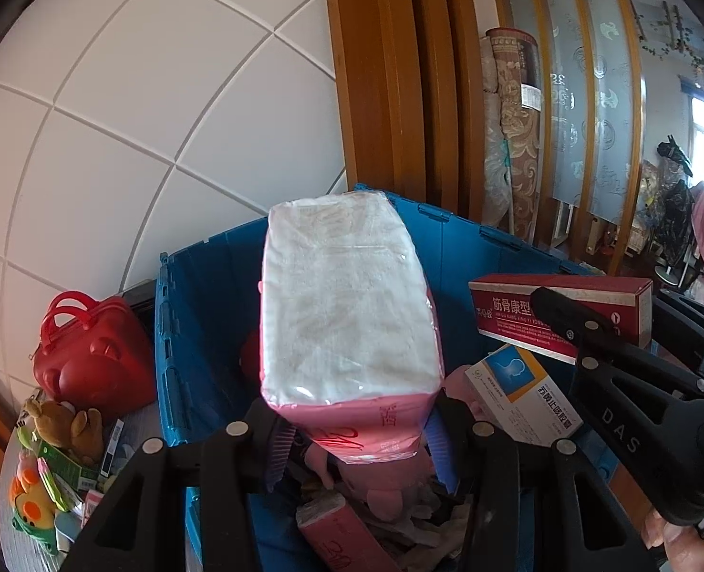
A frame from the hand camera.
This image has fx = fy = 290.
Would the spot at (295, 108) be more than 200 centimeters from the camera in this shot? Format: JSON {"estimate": false}
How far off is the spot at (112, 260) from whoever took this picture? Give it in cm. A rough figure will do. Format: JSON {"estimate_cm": 60}
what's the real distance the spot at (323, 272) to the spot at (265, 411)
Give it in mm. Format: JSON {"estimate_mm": 49}
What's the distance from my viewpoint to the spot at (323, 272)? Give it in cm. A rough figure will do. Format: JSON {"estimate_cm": 9}
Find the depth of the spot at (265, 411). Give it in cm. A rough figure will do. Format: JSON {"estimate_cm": 9}
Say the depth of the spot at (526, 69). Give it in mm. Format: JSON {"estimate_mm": 694}
